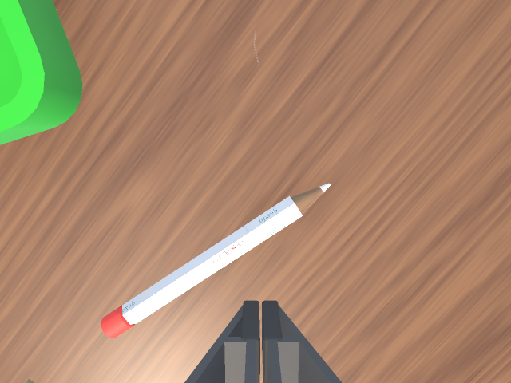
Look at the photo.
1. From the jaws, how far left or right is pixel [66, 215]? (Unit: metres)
0.082m left
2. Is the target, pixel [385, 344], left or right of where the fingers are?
right
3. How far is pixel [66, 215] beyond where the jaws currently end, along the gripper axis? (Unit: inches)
0.9in
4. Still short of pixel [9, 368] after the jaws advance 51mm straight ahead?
no
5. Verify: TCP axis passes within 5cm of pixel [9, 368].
no
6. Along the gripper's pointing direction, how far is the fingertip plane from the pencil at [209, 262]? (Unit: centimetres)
1.7cm
